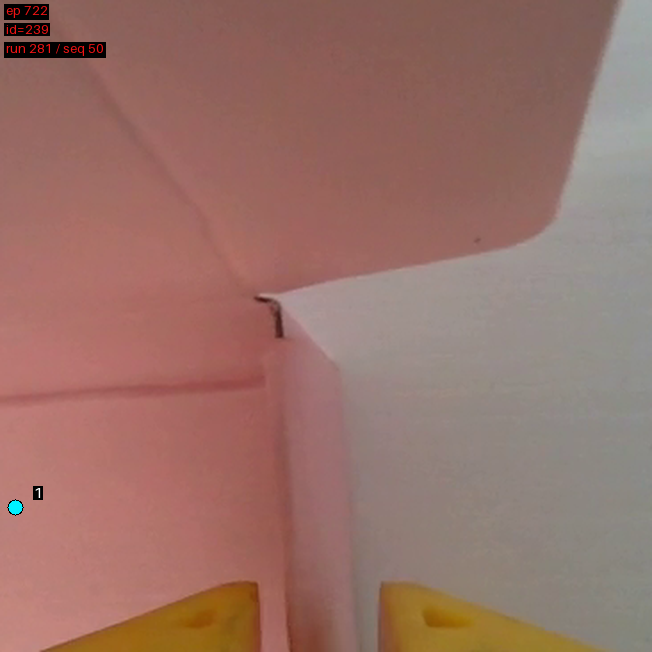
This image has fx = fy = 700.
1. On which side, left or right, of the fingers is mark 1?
left
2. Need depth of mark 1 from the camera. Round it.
around 5 inches
